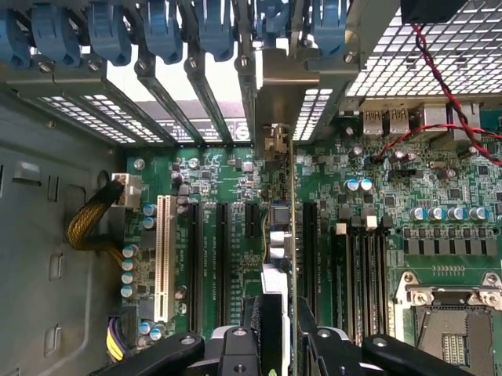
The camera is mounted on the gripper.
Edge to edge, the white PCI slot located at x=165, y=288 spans 1.3 cm.
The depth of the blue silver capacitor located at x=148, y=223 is 22.2 cm.
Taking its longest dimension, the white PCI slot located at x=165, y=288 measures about 8.4 cm.
